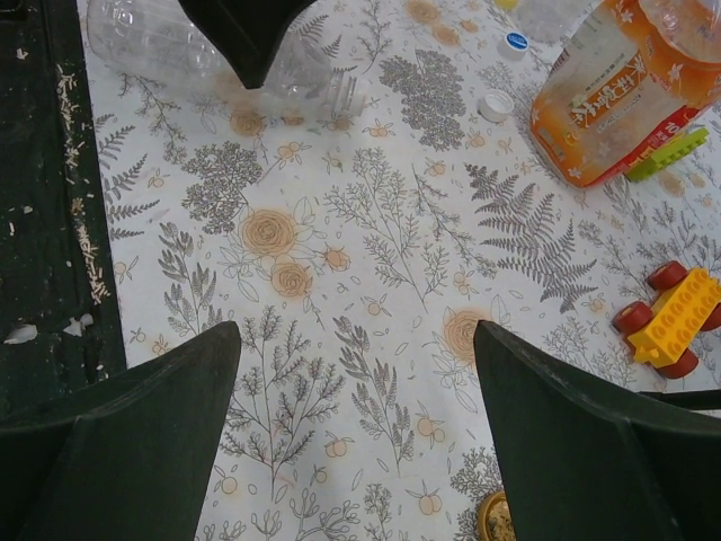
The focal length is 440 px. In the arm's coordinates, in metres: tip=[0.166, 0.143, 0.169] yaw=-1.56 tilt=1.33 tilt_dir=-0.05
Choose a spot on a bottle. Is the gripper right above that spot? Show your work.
Bottle: at (143, 38)
Spot straight below the gripper: (307, 409)
Error right in the image ≈ -0.162 m
Error up in the image ≈ 0.307 m
Image right, in the arm's axes = (cos(yaw), sin(yaw)) = (cos(-1.56), sin(-1.56)) = (0.011, -1.000)
Image up, in the arm's axes = (-sin(yaw), cos(yaw)) = (1.000, 0.011)
Move = error right × image right + error up × image up = -0.162 × (0.011, -1.000) + 0.307 × (1.000, 0.011) = (0.305, 0.165) m
Target = tip + move = (0.166, 0.143) + (0.305, 0.165) = (0.471, 0.308) m
Distance to move = √(0.305² + 0.165²) = 0.347 m
Lined up (within 0.02 m)? 0.347 ≥ 0.02, so no
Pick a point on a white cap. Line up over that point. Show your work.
White cap: at (497, 104)
Spot straight below the gripper: (307, 409)
Error right in the image ≈ 0.170 m
Error up in the image ≈ 0.296 m
Image right, in the arm's axes = (cos(yaw), sin(yaw)) = (cos(-1.56), sin(-1.56)) = (0.011, -1.000)
Image up, in the arm's axes = (-sin(yaw), cos(yaw)) = (1.000, 0.011)
Move = error right × image right + error up × image up = 0.170 × (0.011, -1.000) + 0.296 × (1.000, 0.011) = (0.298, -0.167) m
Target = tip + move = (0.166, 0.143) + (0.298, -0.167) = (0.464, -0.024) m
Distance to move = √(0.298² + (-0.167)²) = 0.342 m
Lined up already (within 0.02 m)? 0.342 ≥ 0.02, so no
